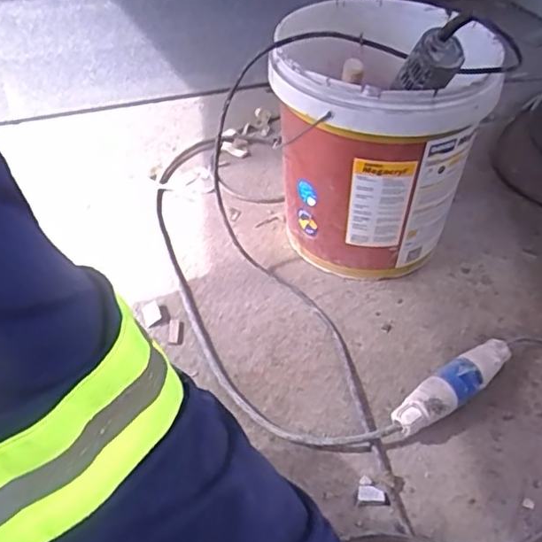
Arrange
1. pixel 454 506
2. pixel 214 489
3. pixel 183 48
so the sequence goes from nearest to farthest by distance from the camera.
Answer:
pixel 214 489
pixel 454 506
pixel 183 48

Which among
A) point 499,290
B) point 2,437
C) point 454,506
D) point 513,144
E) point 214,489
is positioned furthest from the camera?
point 513,144

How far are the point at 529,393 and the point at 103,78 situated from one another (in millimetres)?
1017

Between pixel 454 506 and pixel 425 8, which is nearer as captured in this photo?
pixel 454 506

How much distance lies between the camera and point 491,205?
1.04m

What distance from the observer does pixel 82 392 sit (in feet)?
0.68

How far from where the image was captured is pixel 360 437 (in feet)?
2.27

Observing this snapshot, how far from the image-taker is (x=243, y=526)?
0.786 feet

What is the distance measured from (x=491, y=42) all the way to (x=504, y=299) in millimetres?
368

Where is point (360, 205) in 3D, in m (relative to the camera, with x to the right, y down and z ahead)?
(0.120, -0.089, 0.797)

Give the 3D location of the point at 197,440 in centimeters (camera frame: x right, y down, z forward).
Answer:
(-3.2, 7.4, 25.8)

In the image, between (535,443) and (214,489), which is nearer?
(214,489)

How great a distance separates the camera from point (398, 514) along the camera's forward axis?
63.2 cm

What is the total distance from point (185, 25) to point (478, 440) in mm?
1070

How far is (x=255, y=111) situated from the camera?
48.23 inches

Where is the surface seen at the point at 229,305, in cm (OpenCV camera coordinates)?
(-6.0, 5.1, 87.1)

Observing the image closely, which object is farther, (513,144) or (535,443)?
(513,144)

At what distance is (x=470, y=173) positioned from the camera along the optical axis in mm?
1068

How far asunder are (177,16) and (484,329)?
0.96 meters

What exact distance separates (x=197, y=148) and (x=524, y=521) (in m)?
0.83

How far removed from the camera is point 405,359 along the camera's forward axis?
2.626ft

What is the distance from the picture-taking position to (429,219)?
2.763ft

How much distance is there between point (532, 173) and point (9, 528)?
1.08 metres
